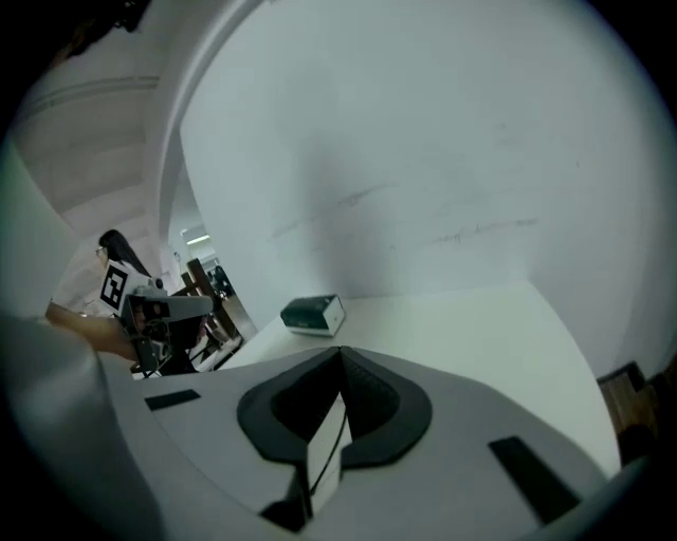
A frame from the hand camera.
Question: What's the depth to point [329, 248]?
Options: 48.7 centimeters | 32.3 centimeters
Answer: 48.7 centimeters

Question: the depth at the white table at [477, 327]?
Options: 12.8 centimeters | 23.8 centimeters
Answer: 23.8 centimeters

Question: For this image, determine the depth of the green box at [310, 314].
Options: 24.7 centimeters | 38.0 centimeters | 16.0 centimeters
Answer: 38.0 centimeters

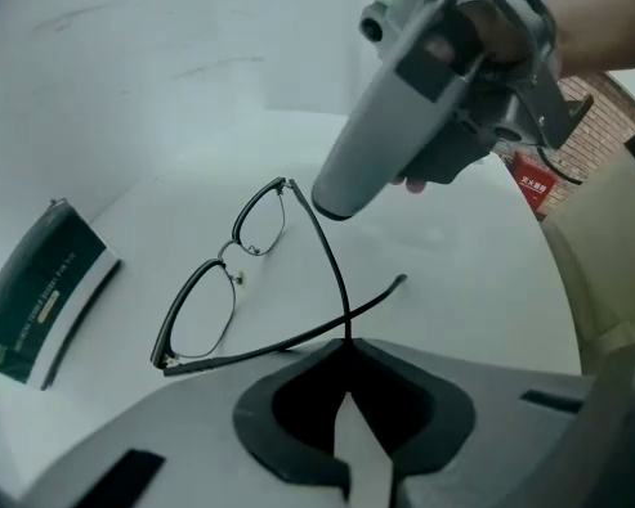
Question: What's the depth to point [465, 292]?
Options: 13.1 centimeters | 7.0 centimeters | 3.7 centimeters | 24.6 centimeters
Answer: 13.1 centimeters

Question: the depth at point [330, 228]?
Options: 33.1 centimeters | 60.7 centimeters | 9.9 centimeters | 18.1 centimeters
Answer: 18.1 centimeters

Question: For this image, determine the depth of point [352, 263].
Options: 25.3 centimeters | 15.6 centimeters
Answer: 15.6 centimeters

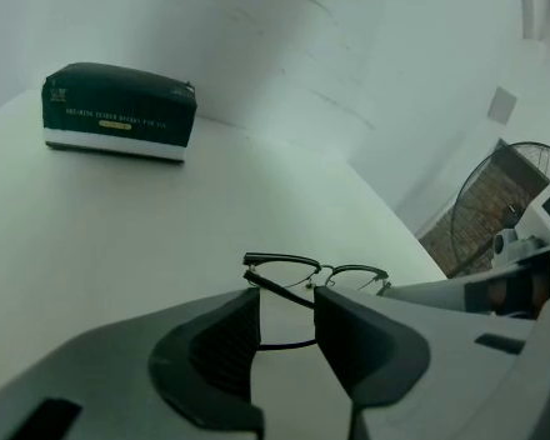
Question: What's the depth to point [120, 151]?
Options: 16.4 centimeters | 5.1 centimeters | 7.5 centimeters | 11.1 centimeters
Answer: 16.4 centimeters

Question: the depth at point [240, 181]?
Options: 24.6 centimeters | 40.6 centimeters
Answer: 24.6 centimeters

Question: For this image, determine the depth of point [281, 370].
Options: 6.6 centimeters | 3.6 centimeters | 21.9 centimeters | 12.0 centimeters
Answer: 12.0 centimeters

